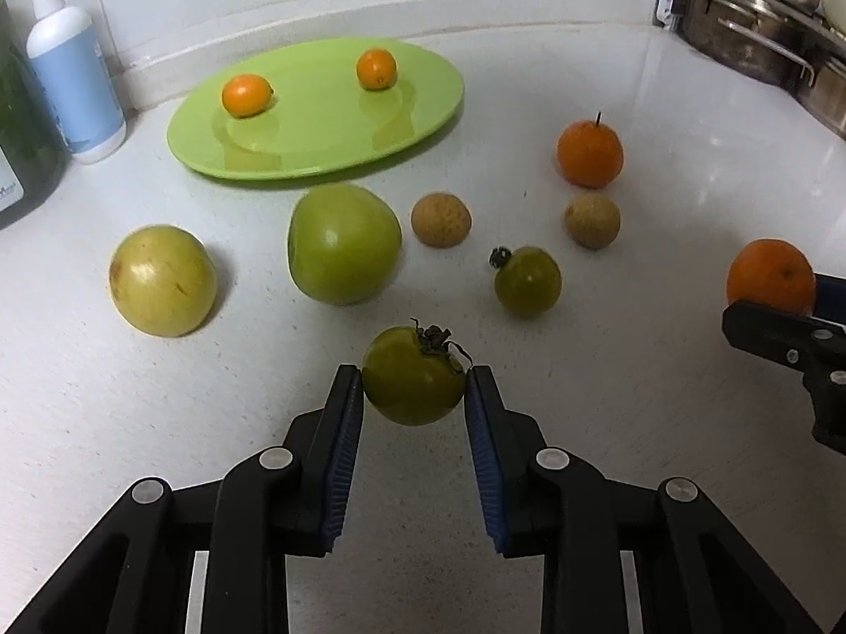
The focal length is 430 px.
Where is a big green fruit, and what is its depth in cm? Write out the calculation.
Position in the image: (345, 236)
Edge pixels: (344, 183), (344, 304)
Span in pixels = 304 - 183 = 121 px
Physical span: about 4.9 cm
Depth = focal length * physical span / span in pixels = 430 * 4.9 / 121 = 17.4 cm
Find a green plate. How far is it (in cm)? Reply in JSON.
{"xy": [321, 124], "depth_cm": 29.0}
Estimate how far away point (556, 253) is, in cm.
21.0
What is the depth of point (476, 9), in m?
0.427
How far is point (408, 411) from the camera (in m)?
0.114
